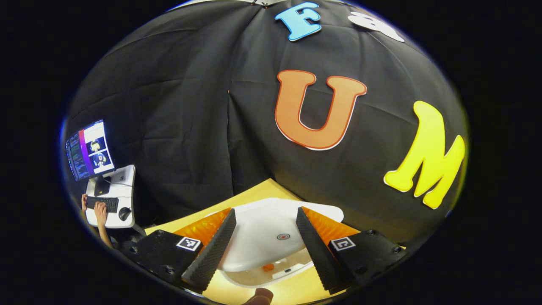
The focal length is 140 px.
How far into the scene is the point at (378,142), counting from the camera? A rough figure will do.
~28 centimeters
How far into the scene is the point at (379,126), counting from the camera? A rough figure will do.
~26 centimeters
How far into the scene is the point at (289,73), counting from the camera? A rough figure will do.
~39 centimeters
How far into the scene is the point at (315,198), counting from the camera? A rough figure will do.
~48 centimeters
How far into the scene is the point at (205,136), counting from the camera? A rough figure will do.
~66 centimeters
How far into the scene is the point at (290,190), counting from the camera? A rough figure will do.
~60 centimeters
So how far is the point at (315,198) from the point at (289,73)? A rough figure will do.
~53 centimeters
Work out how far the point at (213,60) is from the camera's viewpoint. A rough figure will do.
~46 centimeters
